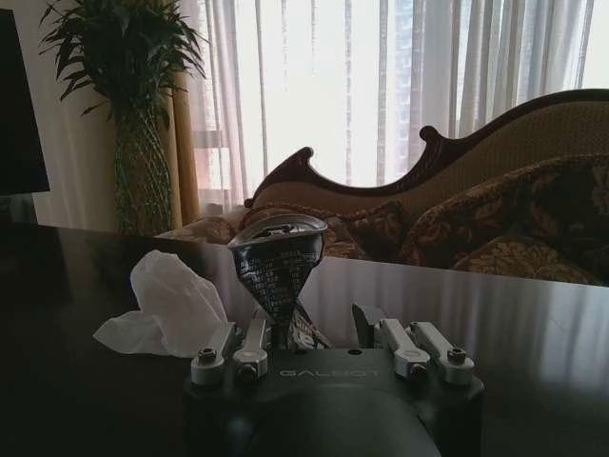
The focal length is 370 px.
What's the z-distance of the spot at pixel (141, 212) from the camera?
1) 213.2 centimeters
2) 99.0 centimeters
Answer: 1
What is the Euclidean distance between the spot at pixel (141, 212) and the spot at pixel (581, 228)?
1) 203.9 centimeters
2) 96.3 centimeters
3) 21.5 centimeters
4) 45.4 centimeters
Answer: 1
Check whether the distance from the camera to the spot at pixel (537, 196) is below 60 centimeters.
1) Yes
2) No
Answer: 2
